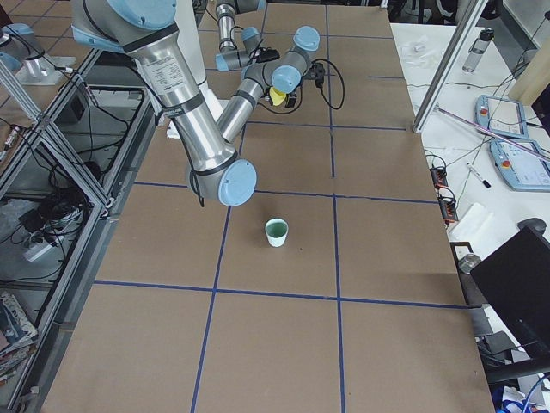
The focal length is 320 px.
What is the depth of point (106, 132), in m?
2.469
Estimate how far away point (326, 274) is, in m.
1.056
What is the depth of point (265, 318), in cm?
97.4
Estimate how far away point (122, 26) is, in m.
0.569
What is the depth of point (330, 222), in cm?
116.6
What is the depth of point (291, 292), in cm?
102.0
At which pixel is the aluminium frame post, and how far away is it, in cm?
(472, 15), 101.6 cm
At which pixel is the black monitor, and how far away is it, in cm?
(512, 282), 84.1 cm
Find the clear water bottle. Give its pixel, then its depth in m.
(479, 46), 1.810 m
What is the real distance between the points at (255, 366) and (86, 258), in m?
1.578
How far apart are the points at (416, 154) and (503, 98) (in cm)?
80.5
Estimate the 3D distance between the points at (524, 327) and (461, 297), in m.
0.178
